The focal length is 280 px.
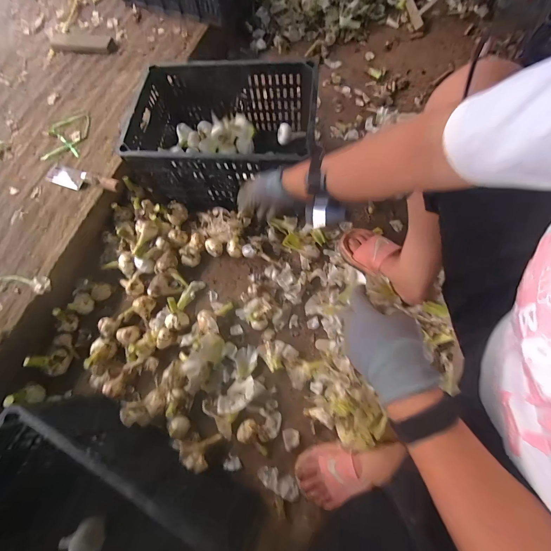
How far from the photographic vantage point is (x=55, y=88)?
910mm

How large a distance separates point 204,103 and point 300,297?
0.624 metres

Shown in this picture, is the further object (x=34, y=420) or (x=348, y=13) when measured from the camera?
(x=348, y=13)

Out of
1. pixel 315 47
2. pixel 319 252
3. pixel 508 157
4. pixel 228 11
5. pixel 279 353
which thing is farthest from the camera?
pixel 315 47

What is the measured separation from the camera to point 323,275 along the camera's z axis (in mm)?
721

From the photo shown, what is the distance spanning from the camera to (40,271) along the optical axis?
0.685m

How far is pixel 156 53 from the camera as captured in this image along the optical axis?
2.989 ft

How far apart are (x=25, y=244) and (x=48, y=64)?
0.672 meters

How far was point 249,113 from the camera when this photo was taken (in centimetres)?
80.9

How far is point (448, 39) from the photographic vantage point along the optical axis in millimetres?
1021

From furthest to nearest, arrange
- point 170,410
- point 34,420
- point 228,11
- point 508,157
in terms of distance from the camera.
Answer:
point 228,11
point 170,410
point 34,420
point 508,157

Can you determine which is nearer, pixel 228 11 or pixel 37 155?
pixel 37 155

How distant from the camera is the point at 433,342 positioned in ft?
1.931

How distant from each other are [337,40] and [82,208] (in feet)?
3.470

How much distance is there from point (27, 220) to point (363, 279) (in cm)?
88.3

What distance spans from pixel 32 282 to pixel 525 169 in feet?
2.974

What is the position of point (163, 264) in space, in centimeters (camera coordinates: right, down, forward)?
(-29.0, -2.9, 72.8)

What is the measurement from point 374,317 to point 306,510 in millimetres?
526

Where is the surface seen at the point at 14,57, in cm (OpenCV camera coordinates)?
(-90.5, -75.6, 97.2)

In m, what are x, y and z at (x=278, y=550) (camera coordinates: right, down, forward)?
(0.005, 0.533, 0.545)

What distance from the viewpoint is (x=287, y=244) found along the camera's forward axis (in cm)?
72.8

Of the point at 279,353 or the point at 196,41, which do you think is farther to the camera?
the point at 196,41

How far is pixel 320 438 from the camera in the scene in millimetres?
618
